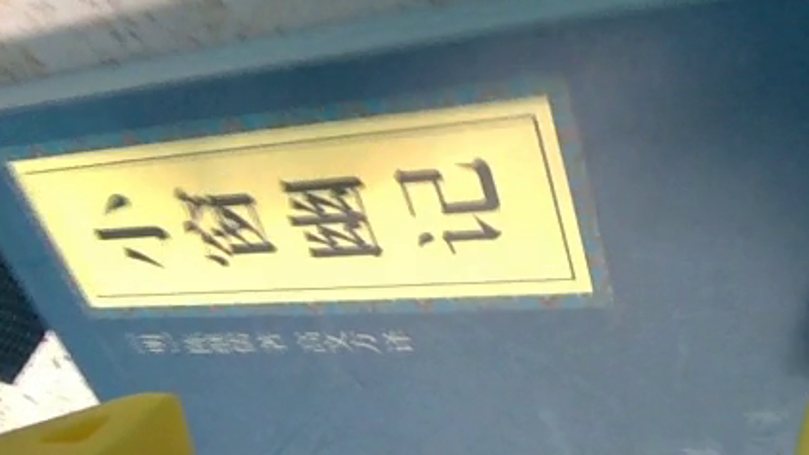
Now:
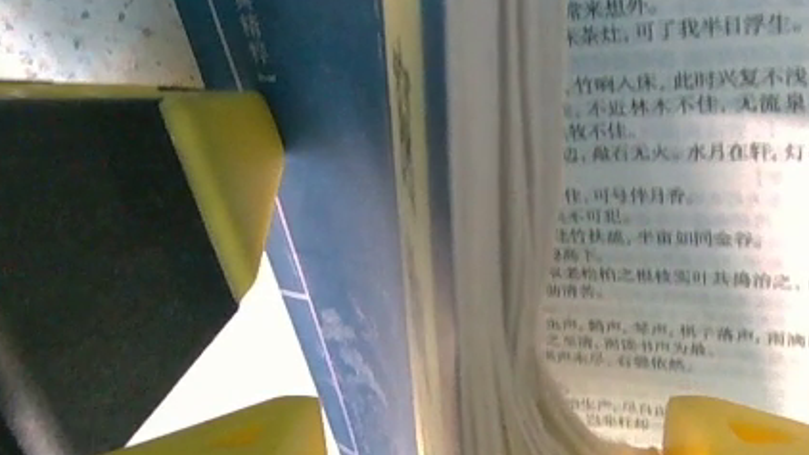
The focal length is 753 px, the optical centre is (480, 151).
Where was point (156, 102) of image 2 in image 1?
moved
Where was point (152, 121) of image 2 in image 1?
moved
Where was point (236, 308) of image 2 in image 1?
out of view
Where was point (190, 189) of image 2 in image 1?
moved
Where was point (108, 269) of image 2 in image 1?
out of view
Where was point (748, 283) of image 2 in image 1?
out of view
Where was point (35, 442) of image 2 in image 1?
out of view
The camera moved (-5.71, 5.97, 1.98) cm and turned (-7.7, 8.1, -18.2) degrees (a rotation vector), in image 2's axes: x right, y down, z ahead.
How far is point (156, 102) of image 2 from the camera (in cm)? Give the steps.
In image 1: it moved, so can't triangulate
Depth ≈ 10.9 cm
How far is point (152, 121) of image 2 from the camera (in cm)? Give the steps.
In image 1: it moved, so can't triangulate
Depth ≈ 10.8 cm
